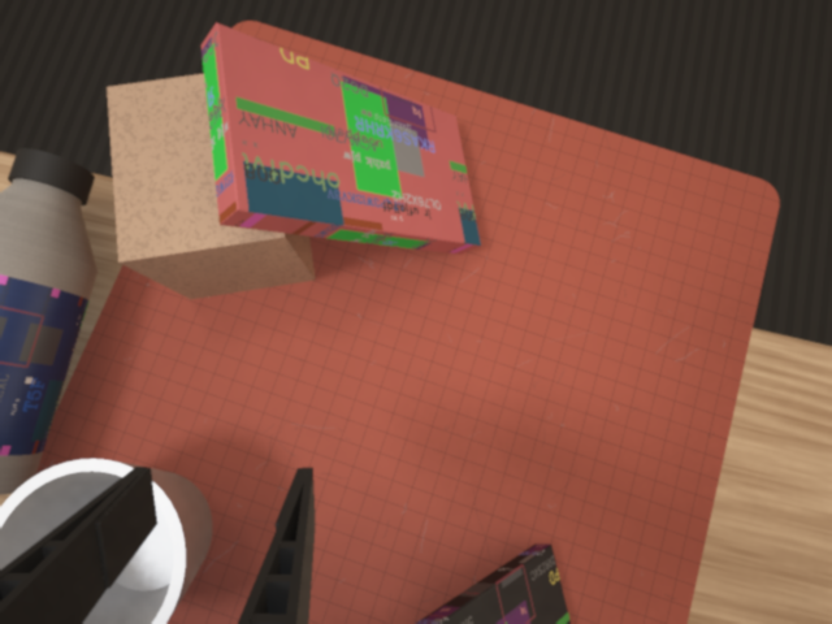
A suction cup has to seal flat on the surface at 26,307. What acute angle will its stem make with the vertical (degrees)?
48°
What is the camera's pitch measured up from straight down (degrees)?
11°
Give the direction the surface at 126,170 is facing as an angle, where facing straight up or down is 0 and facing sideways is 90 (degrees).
0°
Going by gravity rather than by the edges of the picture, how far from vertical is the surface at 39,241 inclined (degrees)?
41°
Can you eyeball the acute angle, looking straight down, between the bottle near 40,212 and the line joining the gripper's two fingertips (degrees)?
80°
